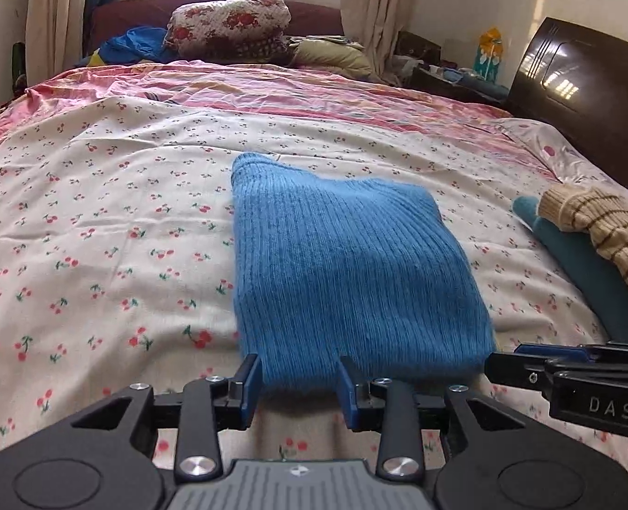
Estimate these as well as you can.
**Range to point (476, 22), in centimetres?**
166.8 centimetres

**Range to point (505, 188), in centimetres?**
56.9 centimetres

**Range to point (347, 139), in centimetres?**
56.6 centimetres

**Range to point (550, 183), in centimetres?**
74.4 centimetres

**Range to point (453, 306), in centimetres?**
21.7 centimetres

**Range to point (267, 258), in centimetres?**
21.4 centimetres

